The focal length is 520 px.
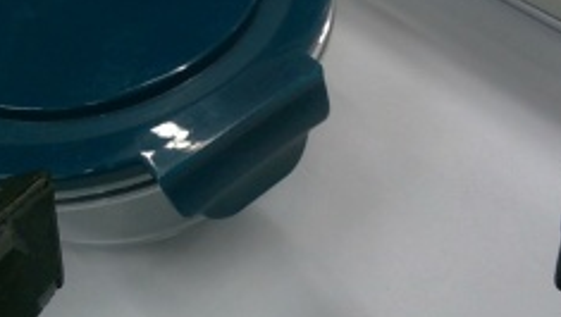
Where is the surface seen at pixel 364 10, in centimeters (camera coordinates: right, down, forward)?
(3.9, -6.9, 24.5)

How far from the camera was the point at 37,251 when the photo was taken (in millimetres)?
77

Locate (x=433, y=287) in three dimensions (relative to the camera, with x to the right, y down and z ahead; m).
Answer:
(0.049, 0.041, 0.168)

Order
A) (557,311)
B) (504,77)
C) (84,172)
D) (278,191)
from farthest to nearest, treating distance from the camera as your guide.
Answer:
(504,77)
(278,191)
(557,311)
(84,172)

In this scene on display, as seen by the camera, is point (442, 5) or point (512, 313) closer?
point (512, 313)

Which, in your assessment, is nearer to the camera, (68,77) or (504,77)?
(68,77)

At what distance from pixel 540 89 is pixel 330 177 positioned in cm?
9.6

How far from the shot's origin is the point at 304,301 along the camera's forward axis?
0.17m

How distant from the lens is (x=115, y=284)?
17.2cm

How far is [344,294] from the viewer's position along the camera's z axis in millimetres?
168

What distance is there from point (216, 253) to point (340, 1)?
139 millimetres

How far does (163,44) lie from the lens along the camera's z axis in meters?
0.14

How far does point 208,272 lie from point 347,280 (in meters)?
0.05

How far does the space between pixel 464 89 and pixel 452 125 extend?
2.0 cm

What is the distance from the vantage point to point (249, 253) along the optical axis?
0.18m

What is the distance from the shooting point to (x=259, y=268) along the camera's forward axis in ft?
0.57

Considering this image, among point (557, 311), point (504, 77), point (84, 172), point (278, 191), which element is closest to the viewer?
point (84, 172)

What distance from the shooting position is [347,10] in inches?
9.64

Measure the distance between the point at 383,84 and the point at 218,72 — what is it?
10.3 centimetres

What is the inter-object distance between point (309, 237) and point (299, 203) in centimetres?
1.4

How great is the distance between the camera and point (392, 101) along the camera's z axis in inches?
8.37

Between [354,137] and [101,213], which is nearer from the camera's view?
[101,213]

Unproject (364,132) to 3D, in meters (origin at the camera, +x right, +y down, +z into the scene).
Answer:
(0.032, -0.010, 0.204)
